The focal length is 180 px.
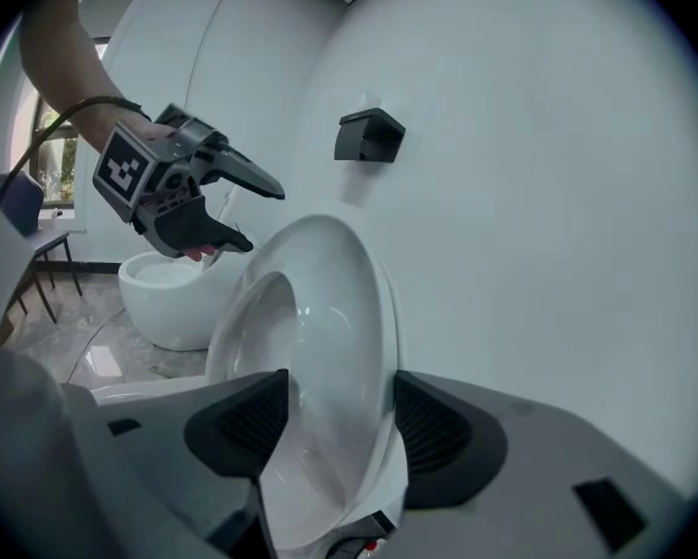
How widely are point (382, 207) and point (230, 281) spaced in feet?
2.19

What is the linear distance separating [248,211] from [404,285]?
1.41 m

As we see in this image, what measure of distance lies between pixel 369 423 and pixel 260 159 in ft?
5.36

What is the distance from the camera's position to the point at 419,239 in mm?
390

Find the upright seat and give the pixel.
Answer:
[313, 333]

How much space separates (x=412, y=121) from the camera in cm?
39.7

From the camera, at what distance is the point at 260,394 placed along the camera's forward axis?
0.06m

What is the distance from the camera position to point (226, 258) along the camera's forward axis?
25.92 inches

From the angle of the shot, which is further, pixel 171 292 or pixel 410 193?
pixel 171 292

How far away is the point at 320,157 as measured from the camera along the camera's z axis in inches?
29.77

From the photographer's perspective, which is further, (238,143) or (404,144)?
(238,143)

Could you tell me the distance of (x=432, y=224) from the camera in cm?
36.9

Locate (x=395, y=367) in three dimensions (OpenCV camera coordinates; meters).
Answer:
(0.025, 0.047, 0.091)

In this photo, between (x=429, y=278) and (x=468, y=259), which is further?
(x=429, y=278)

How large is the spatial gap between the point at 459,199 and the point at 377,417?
1.284 feet

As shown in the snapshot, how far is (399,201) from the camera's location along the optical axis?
0.44 meters

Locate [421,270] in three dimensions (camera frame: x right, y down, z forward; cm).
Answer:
(15.5, -1.9, 38.4)

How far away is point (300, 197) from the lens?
888 mm
